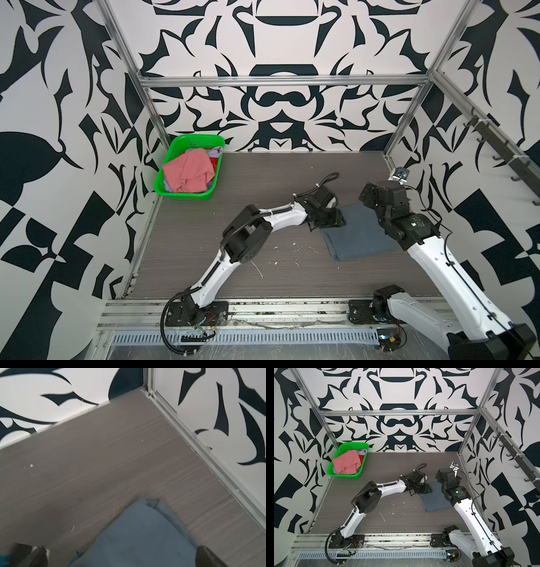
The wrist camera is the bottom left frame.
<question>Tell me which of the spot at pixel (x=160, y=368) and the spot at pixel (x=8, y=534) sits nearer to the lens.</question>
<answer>spot at pixel (x=8, y=534)</answer>
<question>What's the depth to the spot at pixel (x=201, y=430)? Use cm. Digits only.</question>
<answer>47.0</answer>
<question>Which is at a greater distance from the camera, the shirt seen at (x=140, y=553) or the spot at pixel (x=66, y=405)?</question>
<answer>spot at pixel (x=66, y=405)</answer>
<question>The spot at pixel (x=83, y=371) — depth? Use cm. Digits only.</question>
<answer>47.1</answer>
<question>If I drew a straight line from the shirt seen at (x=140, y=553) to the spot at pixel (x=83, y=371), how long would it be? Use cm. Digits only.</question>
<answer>46.1</answer>
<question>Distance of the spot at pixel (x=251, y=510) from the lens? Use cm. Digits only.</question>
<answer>36.1</answer>
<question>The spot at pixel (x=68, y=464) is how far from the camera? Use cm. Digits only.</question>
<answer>44.0</answer>
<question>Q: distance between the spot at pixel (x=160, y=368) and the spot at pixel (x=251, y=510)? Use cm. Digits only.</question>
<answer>43.0</answer>
